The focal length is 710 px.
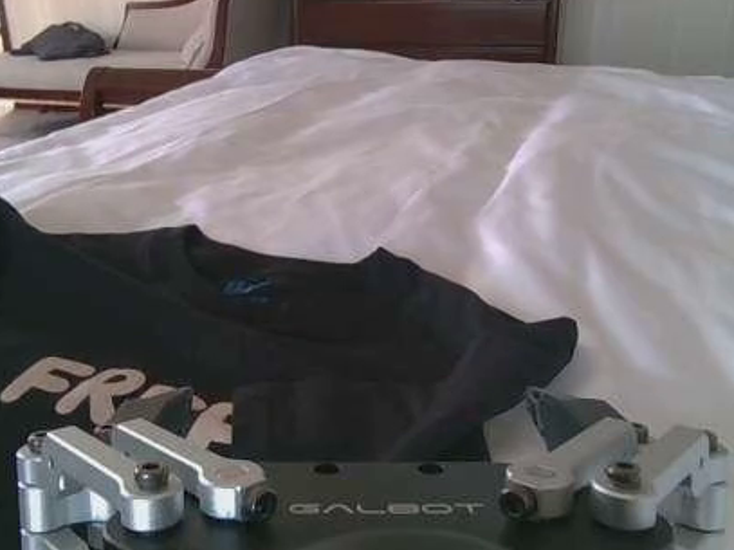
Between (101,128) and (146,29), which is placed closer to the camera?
(101,128)

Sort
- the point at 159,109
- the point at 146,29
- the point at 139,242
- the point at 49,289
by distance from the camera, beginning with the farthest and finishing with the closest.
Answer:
the point at 146,29
the point at 159,109
the point at 139,242
the point at 49,289

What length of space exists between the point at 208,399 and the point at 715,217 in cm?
47.0

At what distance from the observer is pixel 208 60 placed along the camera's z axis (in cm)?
299.4

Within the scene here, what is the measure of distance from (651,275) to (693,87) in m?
0.856

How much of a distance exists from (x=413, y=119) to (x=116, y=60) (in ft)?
9.429

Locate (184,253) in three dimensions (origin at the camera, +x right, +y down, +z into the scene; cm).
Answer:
(-14.2, -1.7, 54.3)

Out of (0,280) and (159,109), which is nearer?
(0,280)

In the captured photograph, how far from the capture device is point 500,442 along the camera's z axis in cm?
36.4

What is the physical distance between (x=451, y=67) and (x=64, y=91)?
101.71 inches

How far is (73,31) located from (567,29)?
96.88 inches

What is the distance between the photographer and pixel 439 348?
447 mm

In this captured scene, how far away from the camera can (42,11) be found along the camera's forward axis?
3.983m

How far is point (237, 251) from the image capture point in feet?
1.804

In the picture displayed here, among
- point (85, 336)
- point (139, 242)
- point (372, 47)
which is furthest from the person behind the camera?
point (372, 47)

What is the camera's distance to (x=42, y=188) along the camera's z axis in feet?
2.198

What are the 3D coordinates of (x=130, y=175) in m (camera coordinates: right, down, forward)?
(-0.247, -0.104, 0.722)

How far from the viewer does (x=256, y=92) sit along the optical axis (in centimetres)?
112.3

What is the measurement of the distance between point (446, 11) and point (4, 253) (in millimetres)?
2653

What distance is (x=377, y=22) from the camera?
2.978m

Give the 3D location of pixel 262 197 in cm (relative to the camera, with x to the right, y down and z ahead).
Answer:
(-10.0, -7.4, 66.6)

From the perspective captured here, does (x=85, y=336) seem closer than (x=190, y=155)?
Yes

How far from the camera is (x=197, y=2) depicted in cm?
352.4
